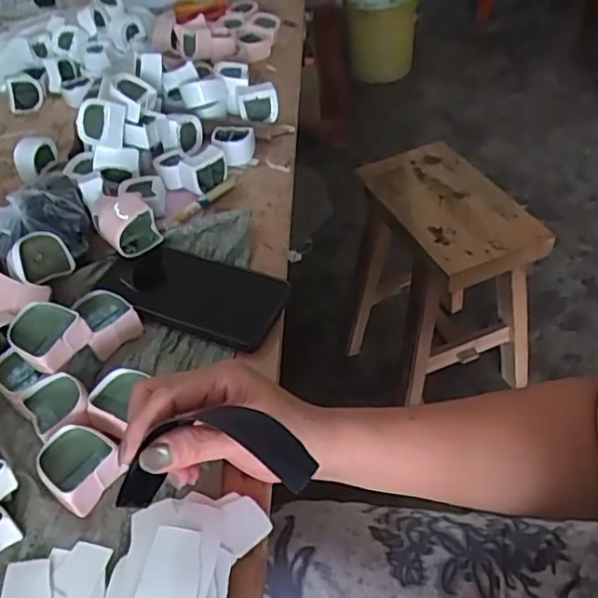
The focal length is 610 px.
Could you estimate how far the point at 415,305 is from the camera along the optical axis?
102.5cm

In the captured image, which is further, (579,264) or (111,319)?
(579,264)

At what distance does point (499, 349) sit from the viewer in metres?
1.236

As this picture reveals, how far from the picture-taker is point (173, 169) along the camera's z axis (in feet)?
2.050

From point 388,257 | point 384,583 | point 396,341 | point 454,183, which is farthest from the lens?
point 396,341

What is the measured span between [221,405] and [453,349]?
0.833m

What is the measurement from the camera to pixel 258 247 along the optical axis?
1.889 ft

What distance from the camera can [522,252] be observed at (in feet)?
3.009

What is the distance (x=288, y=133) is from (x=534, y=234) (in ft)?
1.483

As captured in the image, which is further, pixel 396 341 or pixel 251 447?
pixel 396 341

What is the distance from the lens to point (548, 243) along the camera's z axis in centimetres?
93.4

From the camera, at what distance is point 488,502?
415 mm

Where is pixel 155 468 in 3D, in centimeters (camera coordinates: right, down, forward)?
(-7.8, 9.2, 33.0)

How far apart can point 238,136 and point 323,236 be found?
92.2cm

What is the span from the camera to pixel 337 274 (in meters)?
1.599

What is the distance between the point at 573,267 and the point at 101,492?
133.3 centimetres

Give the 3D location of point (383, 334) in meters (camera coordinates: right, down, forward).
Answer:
(0.186, 0.079, 1.338)

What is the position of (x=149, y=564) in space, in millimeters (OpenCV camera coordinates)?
(-86, 152, 348)

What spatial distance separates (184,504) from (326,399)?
850 mm

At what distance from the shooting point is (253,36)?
0.880 m

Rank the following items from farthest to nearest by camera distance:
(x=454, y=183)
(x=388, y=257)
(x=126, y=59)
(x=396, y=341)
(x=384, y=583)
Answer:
(x=396, y=341), (x=388, y=257), (x=454, y=183), (x=126, y=59), (x=384, y=583)

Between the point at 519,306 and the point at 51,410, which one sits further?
the point at 519,306

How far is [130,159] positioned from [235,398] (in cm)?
35.7
